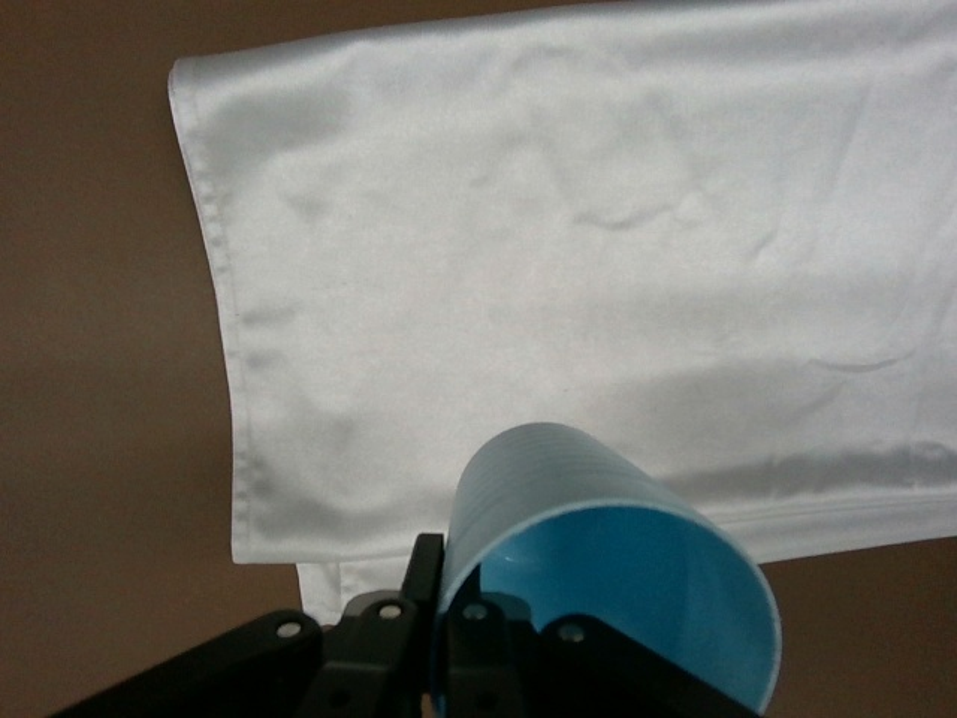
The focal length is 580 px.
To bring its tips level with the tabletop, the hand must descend 208 mm.
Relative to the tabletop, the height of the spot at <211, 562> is 0 mm.
